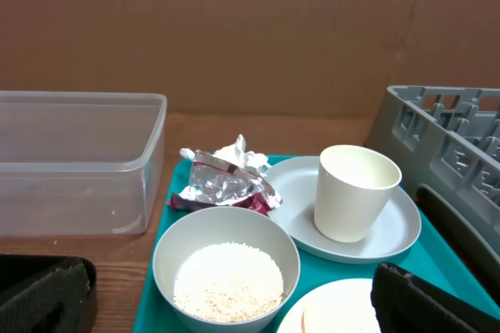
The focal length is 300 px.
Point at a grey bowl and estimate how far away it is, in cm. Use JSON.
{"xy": [218, 225], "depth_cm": 30.2}
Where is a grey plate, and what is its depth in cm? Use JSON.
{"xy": [393, 235], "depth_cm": 33.5}
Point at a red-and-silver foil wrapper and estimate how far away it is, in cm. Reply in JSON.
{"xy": [224, 185], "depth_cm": 34.3}
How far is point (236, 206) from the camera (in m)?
0.316
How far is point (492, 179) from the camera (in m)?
0.300
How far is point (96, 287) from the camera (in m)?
0.275
